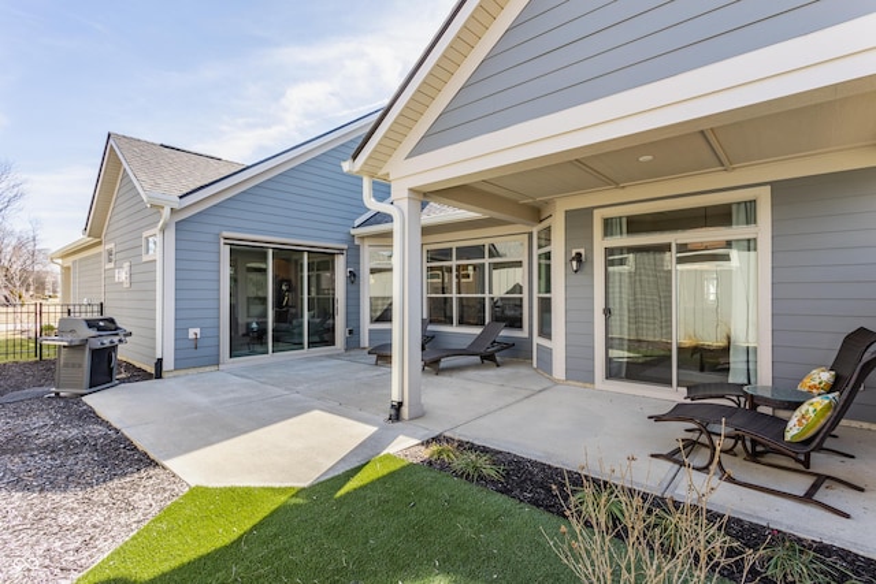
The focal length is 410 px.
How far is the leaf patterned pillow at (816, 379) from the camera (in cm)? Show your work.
Opposite edges: (799, 382), (834, 382)
True size: about 32.1 cm
Size in the image = 834 - 799 = 35 px
Depth = focal length * true size / size in the image = 410 * 32.1 / 35 = 376.0 cm
